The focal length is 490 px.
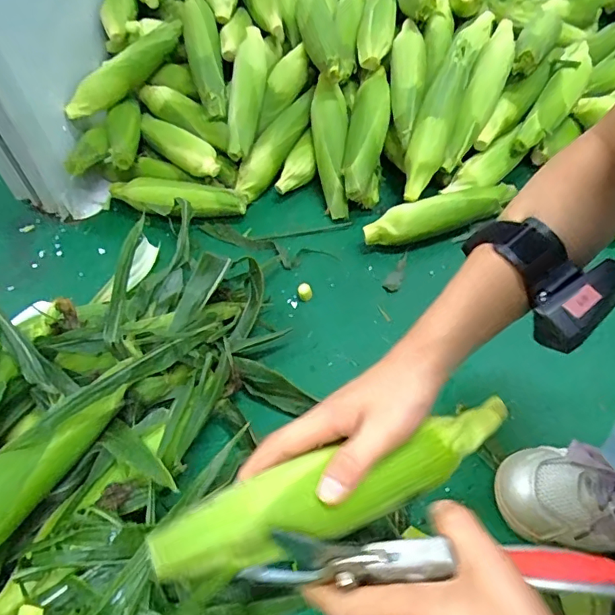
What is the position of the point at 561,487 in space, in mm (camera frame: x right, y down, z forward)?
(231, 164, 445)

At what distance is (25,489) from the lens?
0.437 m

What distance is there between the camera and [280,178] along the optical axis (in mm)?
791

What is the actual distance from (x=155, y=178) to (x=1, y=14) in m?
0.316

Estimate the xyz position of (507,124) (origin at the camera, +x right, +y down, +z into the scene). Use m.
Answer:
(0.307, -0.282, 0.755)

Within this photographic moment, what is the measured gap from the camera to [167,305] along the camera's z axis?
24.32 inches

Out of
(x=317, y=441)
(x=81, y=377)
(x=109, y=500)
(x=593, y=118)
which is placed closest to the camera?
(x=317, y=441)

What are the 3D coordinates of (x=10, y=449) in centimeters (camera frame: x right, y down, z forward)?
(-26.6, 12.7, 43.9)

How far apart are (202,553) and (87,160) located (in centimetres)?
67.3

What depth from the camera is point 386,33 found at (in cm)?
79.4

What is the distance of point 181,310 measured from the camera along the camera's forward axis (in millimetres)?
576

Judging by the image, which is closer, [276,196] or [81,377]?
[81,377]

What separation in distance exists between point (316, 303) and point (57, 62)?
28.45 inches

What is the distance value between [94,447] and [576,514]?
1.503 ft

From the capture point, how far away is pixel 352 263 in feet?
2.331

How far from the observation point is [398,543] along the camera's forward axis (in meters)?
0.258

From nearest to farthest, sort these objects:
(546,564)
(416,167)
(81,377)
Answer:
(546,564) → (81,377) → (416,167)

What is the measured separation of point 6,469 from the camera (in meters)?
0.429

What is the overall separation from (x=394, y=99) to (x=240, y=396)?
0.506 metres

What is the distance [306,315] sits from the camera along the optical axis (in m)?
0.653

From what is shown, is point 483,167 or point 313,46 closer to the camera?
point 483,167

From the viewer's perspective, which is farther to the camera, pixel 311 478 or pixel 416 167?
pixel 416 167

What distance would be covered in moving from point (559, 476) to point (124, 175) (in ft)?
2.377
